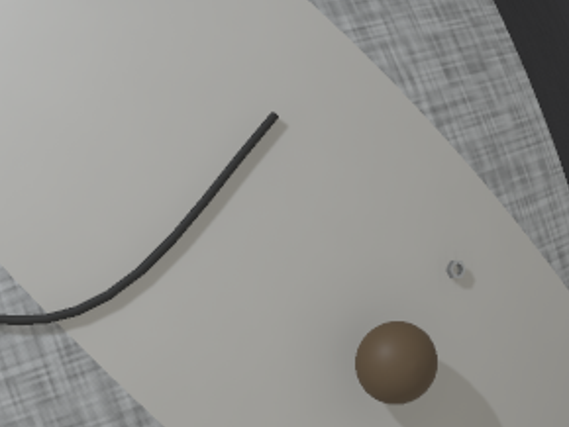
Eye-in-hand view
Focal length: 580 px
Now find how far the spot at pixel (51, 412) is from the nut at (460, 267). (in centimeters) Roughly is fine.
approx. 24 cm
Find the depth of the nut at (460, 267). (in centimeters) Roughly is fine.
approx. 32 cm
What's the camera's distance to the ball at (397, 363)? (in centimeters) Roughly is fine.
approx. 26 cm
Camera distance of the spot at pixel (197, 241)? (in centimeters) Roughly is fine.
approx. 29 cm
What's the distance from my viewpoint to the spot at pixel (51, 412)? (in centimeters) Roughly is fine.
approx. 26 cm
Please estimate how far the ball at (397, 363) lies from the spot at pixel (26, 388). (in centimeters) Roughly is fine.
approx. 18 cm
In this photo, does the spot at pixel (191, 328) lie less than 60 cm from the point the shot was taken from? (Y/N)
Y
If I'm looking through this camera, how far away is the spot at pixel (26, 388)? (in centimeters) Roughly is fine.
approx. 26 cm
